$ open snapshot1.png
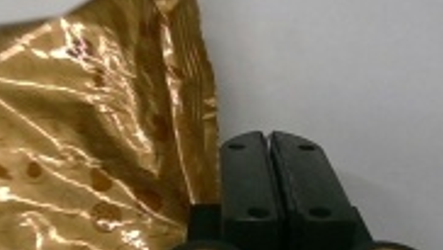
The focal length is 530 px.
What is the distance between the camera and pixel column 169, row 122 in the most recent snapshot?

Pixel column 169, row 122 in the most recent snapshot sits about 11.7 centimetres away.

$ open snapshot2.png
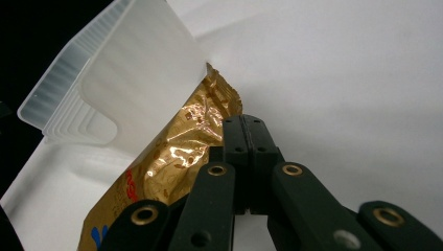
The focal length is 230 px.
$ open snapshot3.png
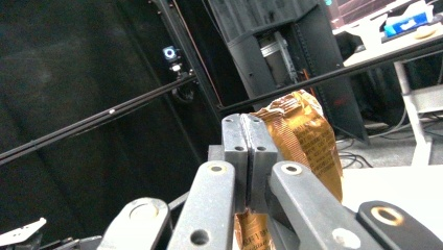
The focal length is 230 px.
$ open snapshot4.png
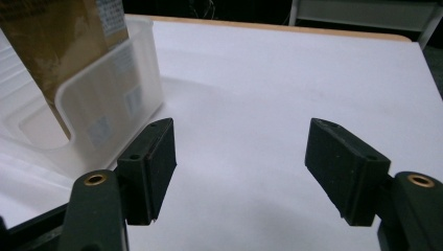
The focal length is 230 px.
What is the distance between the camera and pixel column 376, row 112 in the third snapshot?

Roughly 181.3 centimetres.

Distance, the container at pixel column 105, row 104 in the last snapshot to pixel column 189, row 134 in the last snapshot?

About 8.2 centimetres, straight-line.

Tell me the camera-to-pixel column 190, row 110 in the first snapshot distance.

It's about 11.5 centimetres away.

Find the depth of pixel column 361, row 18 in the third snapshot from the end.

It's 14.8 centimetres away.

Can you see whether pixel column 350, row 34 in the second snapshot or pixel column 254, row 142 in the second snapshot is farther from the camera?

I'd go with pixel column 350, row 34 in the second snapshot.

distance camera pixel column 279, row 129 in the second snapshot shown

Its depth is about 14.5 centimetres.

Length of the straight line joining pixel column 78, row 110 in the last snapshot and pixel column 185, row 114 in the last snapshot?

The distance is about 11.1 centimetres.

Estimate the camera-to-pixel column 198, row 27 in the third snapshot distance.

146.8 centimetres.

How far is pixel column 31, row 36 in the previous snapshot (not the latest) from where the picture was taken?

The camera is 106.7 centimetres from pixel column 31, row 36 in the previous snapshot (not the latest).

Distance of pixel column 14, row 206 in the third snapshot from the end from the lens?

Approximately 40.8 centimetres.

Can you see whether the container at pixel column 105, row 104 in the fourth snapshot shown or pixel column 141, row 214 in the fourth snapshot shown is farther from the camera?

The container at pixel column 105, row 104 in the fourth snapshot shown, by depth.

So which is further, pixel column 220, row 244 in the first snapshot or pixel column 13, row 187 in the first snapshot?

Pixel column 13, row 187 in the first snapshot, by depth.

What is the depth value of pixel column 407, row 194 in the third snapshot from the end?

Pixel column 407, row 194 in the third snapshot from the end sits about 9.2 centimetres away.

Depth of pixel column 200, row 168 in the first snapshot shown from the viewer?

About 10.7 centimetres.

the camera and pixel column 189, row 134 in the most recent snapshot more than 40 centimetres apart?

no

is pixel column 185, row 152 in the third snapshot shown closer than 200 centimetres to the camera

yes

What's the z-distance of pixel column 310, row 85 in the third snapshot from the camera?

Maybe 111.2 centimetres.

